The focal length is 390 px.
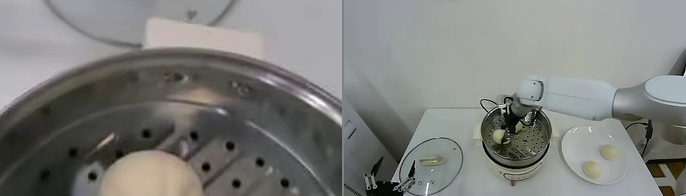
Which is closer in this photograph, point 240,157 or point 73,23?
point 240,157

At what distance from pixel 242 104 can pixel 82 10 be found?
279mm

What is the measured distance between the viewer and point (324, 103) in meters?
0.231

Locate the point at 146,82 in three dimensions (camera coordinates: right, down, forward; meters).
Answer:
(-0.016, -0.009, 0.245)

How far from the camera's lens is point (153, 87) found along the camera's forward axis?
253 mm

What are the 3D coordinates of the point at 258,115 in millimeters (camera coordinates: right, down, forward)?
(56, 12, 266)

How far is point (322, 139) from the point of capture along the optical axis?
246mm

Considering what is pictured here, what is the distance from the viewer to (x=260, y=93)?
0.247m

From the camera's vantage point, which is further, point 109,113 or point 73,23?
point 73,23

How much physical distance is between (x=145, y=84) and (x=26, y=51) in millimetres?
254

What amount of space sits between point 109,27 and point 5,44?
0.123 metres

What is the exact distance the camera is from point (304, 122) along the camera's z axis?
24.7 centimetres

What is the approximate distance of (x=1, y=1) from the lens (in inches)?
18.25

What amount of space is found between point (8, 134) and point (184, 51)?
107mm

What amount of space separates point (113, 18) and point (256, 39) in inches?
10.05

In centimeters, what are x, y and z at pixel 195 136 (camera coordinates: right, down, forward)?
(1.6, 2.7, 27.9)

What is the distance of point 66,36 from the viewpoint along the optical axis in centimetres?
46.2

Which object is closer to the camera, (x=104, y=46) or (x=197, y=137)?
(x=197, y=137)

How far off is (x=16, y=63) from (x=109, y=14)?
0.406 ft

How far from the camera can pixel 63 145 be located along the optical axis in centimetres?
25.6

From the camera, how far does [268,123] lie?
0.876ft
